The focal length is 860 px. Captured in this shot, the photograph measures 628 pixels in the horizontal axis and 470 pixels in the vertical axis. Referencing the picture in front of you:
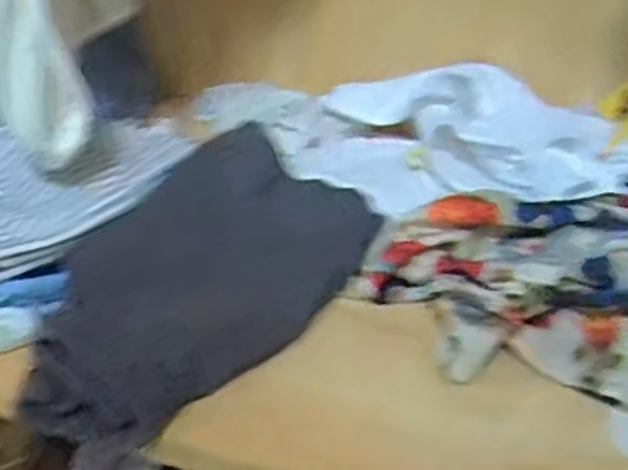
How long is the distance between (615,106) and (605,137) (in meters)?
0.03

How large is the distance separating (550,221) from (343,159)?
0.811 feet

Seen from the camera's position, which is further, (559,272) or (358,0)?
(358,0)

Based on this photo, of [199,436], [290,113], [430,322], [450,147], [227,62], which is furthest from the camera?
[227,62]

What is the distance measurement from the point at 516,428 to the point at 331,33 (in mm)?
642

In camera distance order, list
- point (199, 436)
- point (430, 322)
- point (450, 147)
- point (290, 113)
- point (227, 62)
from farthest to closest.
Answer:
point (227, 62)
point (290, 113)
point (450, 147)
point (430, 322)
point (199, 436)

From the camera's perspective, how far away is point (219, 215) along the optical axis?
658 mm

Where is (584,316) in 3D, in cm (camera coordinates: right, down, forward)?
(18.4, 5.6, 57.8)

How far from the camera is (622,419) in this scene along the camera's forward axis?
1.713 feet

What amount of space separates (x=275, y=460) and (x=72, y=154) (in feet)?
0.87

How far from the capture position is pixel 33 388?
48.9 cm

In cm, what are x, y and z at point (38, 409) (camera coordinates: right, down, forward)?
(-15.5, 9.8, 48.6)

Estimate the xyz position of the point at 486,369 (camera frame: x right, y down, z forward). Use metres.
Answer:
(0.110, 0.086, 0.544)

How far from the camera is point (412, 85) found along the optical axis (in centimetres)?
76.4

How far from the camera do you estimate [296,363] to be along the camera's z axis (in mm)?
562

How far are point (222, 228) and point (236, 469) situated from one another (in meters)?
0.23

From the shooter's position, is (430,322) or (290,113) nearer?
(430,322)

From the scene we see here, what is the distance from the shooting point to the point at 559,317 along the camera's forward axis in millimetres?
590

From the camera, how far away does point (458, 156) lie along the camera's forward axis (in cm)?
73.0

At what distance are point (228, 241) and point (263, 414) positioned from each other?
0.18 m

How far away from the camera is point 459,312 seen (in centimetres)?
57.2

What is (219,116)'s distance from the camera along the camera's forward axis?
882 millimetres
